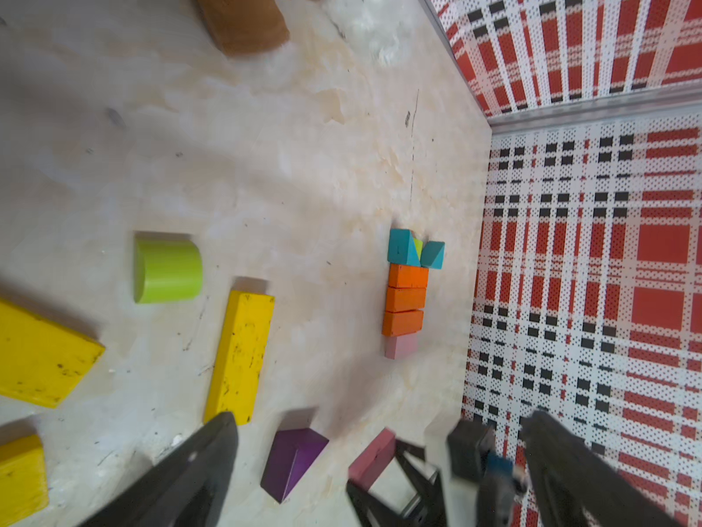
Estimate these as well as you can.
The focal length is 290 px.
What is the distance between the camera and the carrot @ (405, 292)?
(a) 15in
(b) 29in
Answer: (a)
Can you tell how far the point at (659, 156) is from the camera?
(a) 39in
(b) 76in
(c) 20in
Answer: (c)
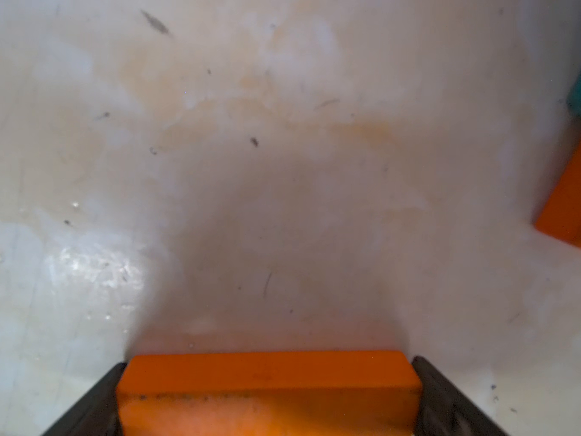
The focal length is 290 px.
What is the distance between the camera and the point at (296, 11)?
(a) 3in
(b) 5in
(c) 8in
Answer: (a)
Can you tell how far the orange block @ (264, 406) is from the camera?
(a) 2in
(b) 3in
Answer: (b)
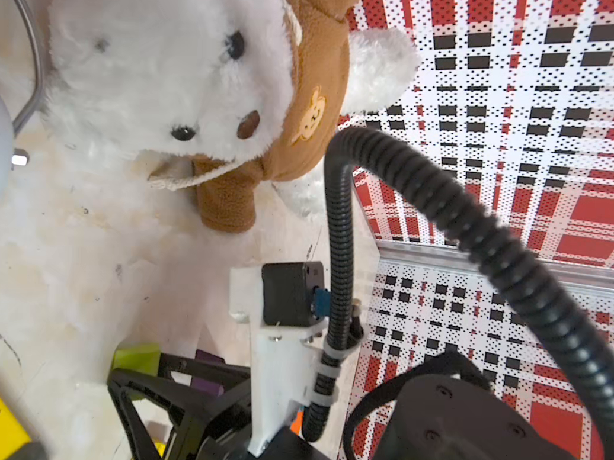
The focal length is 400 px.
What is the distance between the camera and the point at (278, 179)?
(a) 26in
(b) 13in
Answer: (b)
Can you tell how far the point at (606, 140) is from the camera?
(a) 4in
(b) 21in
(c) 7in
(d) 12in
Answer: (b)
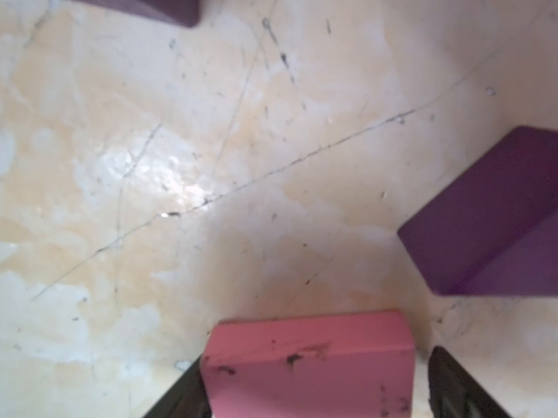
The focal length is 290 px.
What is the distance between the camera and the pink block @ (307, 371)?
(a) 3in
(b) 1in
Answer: (a)
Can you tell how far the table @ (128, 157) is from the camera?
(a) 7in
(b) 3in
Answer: (b)
